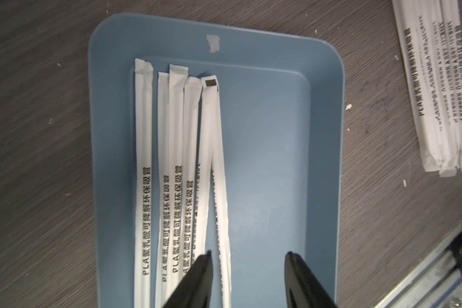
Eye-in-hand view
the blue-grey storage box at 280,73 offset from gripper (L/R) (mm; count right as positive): 35
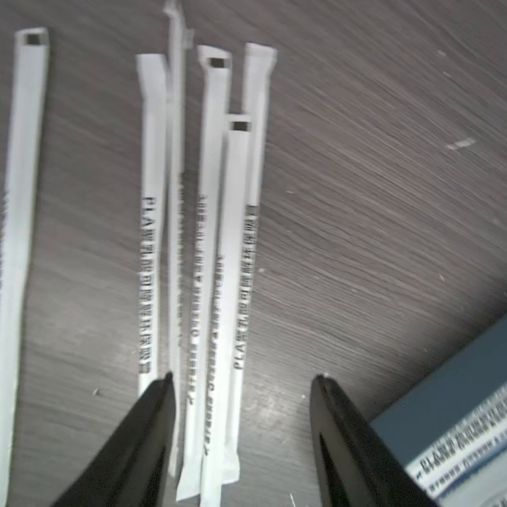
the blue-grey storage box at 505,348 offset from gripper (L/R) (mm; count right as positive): 173
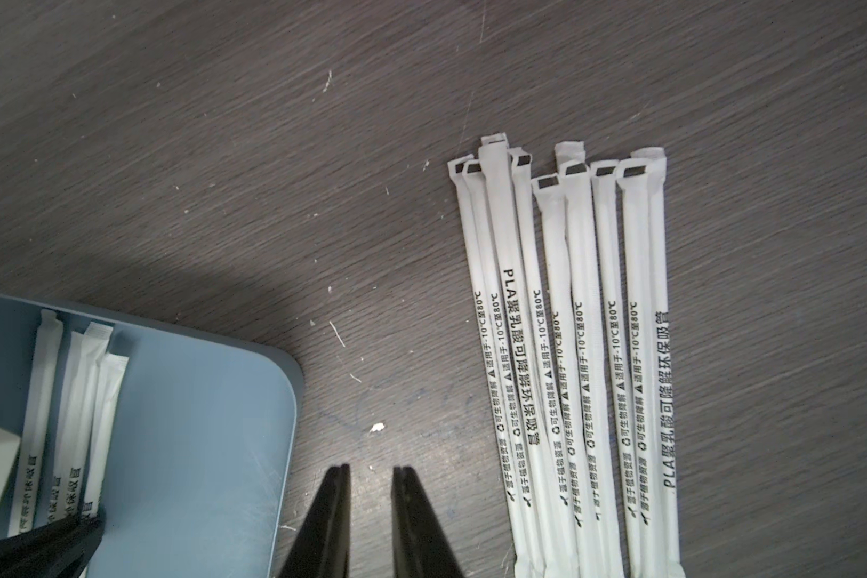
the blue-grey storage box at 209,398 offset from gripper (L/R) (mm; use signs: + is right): -104
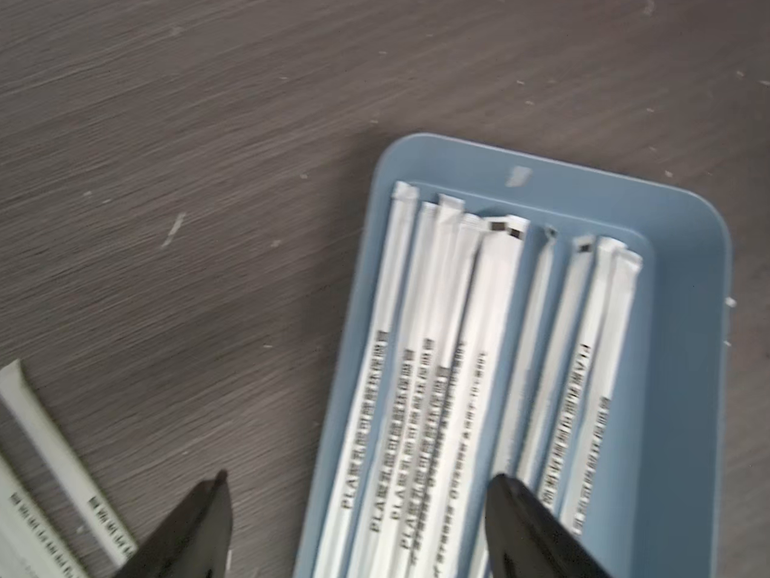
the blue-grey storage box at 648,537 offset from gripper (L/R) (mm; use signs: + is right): 158
